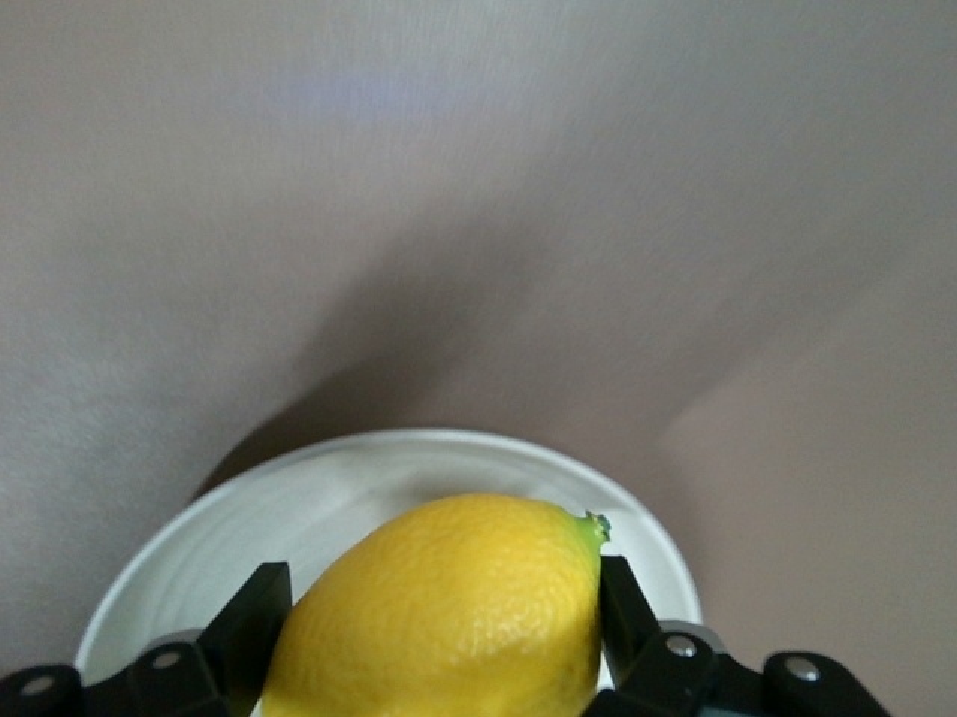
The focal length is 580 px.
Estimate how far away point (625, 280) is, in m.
0.177
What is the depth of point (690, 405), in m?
0.193
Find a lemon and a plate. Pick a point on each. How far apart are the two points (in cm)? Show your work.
Lemon: pixel (459, 613), depth ≈ 11.6 cm
Plate: pixel (301, 508), depth ≈ 17.3 cm
Difference in the image plane ≈ 5.0 cm
Depth difference = 17.3 − 11.6 = 5.7 cm
Total distance = √(difference in the image plane² + depth difference²) = √(5.0² + 5.7²) = 7.6 cm
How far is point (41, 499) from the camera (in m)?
0.170
